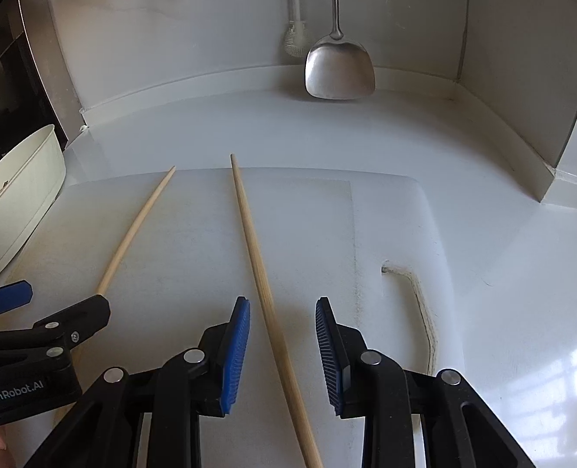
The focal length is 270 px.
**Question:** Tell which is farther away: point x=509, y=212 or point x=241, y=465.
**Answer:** Looks like point x=509, y=212.

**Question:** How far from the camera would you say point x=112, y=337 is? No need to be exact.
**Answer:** 124 mm from the camera.

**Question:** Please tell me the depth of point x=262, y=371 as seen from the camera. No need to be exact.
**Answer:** It's about 115 mm away.

